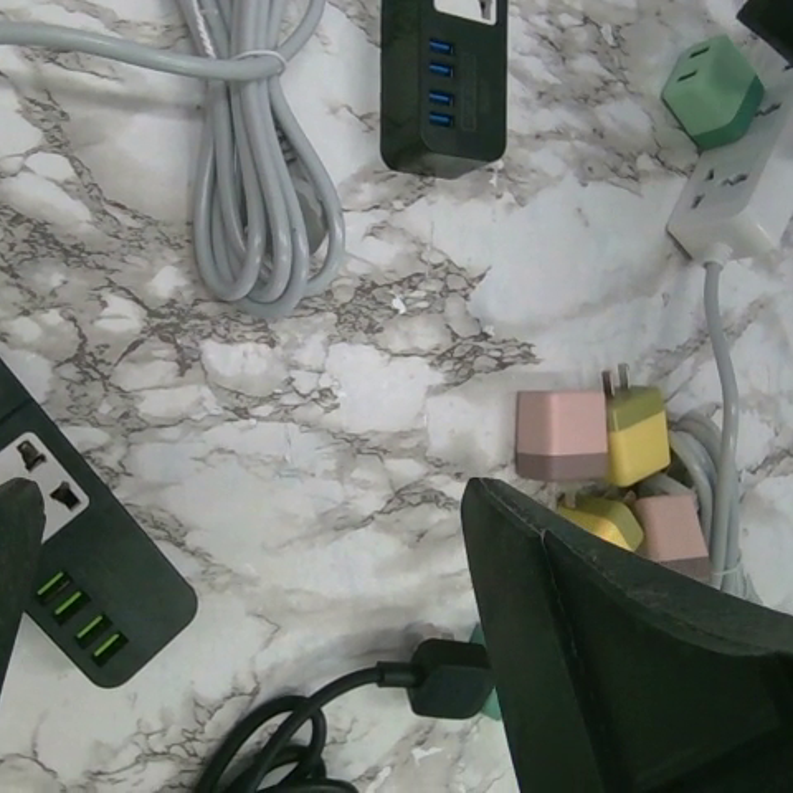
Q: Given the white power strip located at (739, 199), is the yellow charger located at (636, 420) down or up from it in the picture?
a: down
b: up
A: a
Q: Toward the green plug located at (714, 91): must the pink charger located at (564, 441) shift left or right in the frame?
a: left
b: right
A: b
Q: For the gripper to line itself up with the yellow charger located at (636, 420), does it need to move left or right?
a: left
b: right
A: b
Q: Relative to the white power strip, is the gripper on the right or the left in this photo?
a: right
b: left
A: b
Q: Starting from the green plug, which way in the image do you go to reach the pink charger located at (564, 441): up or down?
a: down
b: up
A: a
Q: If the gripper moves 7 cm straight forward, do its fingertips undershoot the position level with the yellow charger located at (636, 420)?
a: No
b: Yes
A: b
